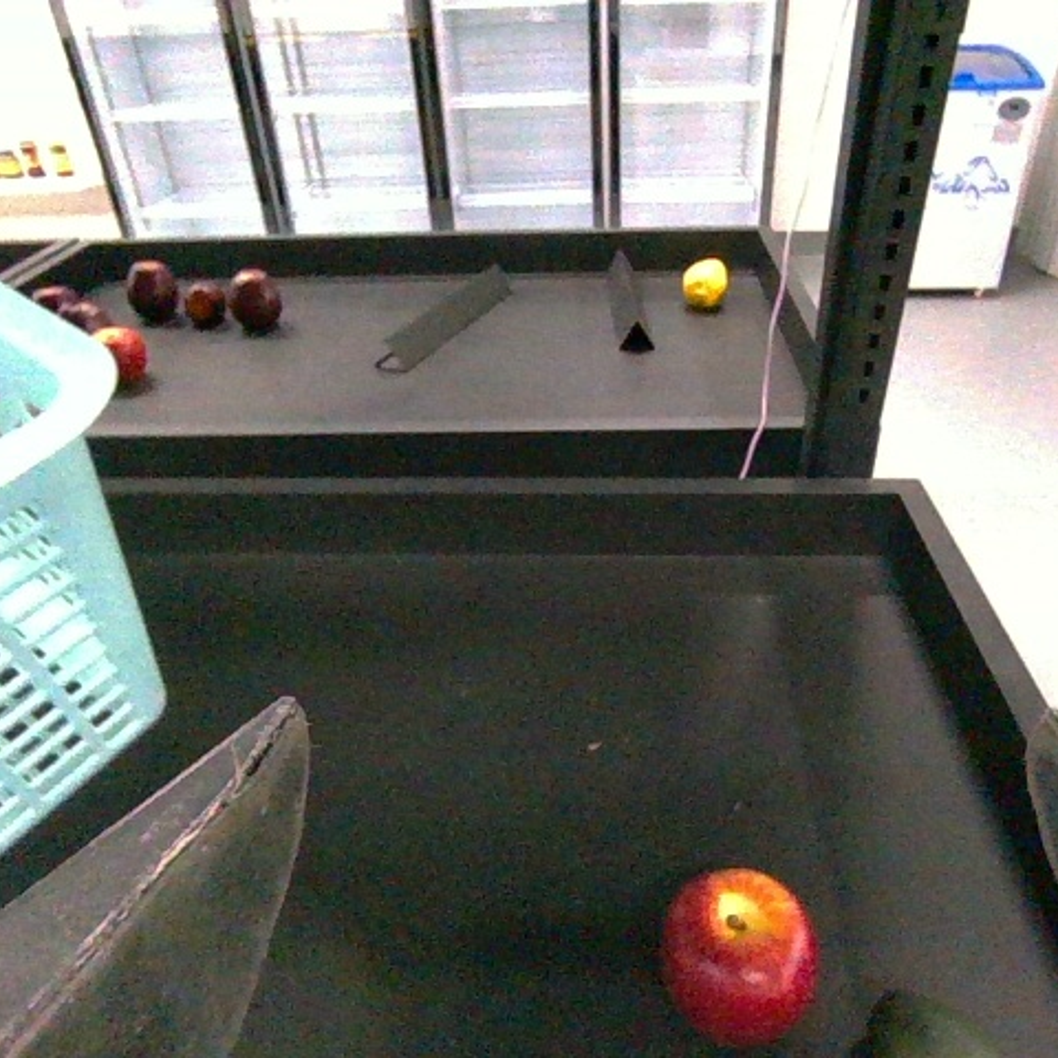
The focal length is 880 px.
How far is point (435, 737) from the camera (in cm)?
64.2
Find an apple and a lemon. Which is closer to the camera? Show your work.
Apple: at (741, 951), depth ≈ 43.8 cm
Lemon: at (708, 281), depth ≈ 134.0 cm
Comparison: 43.8 < 134.0
Closer: apple
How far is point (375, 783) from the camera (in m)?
0.60
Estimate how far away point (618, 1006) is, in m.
0.47
